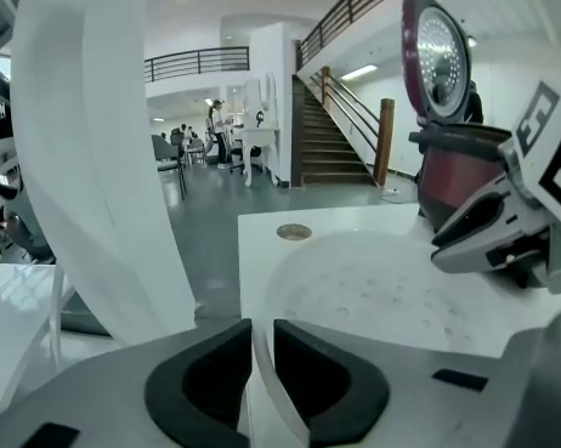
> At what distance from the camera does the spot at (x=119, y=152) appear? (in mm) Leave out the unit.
266
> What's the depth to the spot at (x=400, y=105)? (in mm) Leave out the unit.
2983
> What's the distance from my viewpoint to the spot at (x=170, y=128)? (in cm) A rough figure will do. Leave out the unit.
440
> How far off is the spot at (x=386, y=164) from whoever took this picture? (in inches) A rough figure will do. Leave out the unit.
99
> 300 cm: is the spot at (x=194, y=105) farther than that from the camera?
yep
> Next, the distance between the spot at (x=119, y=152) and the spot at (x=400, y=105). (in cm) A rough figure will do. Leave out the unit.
442
